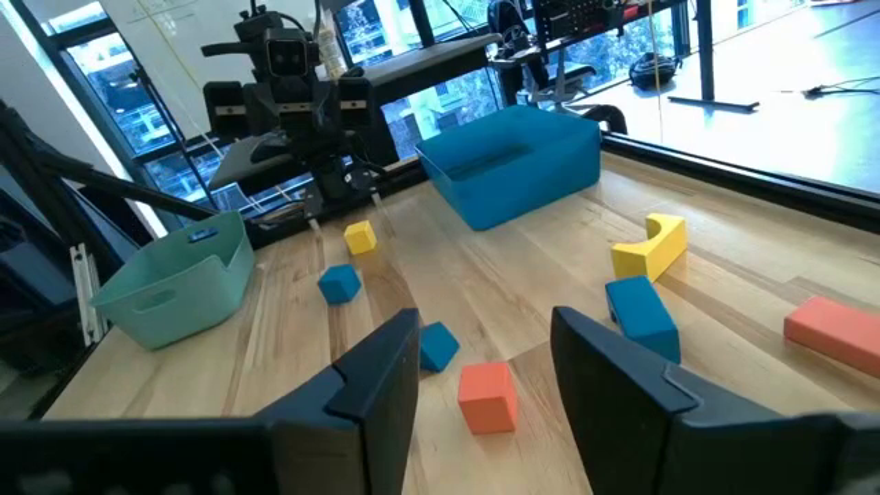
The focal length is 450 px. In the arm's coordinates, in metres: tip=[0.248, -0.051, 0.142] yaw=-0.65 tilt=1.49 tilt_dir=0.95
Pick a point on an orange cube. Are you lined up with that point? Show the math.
Orange cube: at (487, 391)
Where the gripper would land if lowered vertically: below the image
Gap right in the image ≈ -0.026 m
Gap up in the image ≈ 0.112 m
Image right, in the arm's axes = (cos(yaw), sin(yaw)) = (cos(-0.65), sin(-0.65)) = (0.796, -0.605)
Image up, in the arm's axes = (-sin(yaw), cos(yaw)) = (0.605, 0.796)
Move = gap right × image right + gap up × image up = -0.026 × (0.796, -0.605) + 0.112 × (0.605, 0.796) = (0.047, 0.105) m
Target = tip + move = (0.248, -0.051) + (0.047, 0.105) = (0.295, 0.054) m
Length of the move = √(0.047² + 0.105²) = 0.115 m
Lined up (within 0.02 m)? 0.115 ≥ 0.02, so no
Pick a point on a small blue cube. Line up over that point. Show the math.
Small blue cube: at (340, 282)
Where the gripper would land if lowered vertically: below the image
Gap right in the image ≈ -0.167 m
Gap up in the image ≈ 0.307 m
Image right, in the arm's axes = (cos(yaw), sin(yaw)) = (cos(-0.65), sin(-0.65)) = (0.796, -0.605)
Image up, in the arm's axes = (-sin(yaw), cos(yaw)) = (0.605, 0.796)
Move = gap right × image right + gap up × image up = -0.167 × (0.796, -0.605) + 0.307 × (0.605, 0.796) = (0.053, 0.345) m
Target = tip + move = (0.248, -0.051) + (0.053, 0.345) = (0.301, 0.294) m
Length of the move = √(0.053² + 0.345²) = 0.349 m
Lined up before the move (within 0.02 m)? 0.349 ≥ 0.02, so no
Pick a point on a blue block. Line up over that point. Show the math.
Blue block: at (437, 341)
Where the gripper would land if lowered vertically: below the image
Gap right in the image ≈ -0.063 m
Gap up in the image ≈ 0.187 m
Image right, in the arm's axes = (cos(yaw), sin(yaw)) = (cos(-0.65), sin(-0.65)) = (0.796, -0.605)
Image up, in the arm's axes = (-sin(yaw), cos(yaw)) = (0.605, 0.796)
Move = gap right × image right + gap up × image up = -0.063 × (0.796, -0.605) + 0.187 × (0.605, 0.796) = (0.063, 0.187) m
Target = tip + move = (0.248, -0.051) + (0.063, 0.187) = (0.311, 0.136) m
Length of the move = √(0.063² + 0.187²) = 0.197 m
Lined up before the move (within 0.02 m)? 0.197 ≥ 0.02, so no
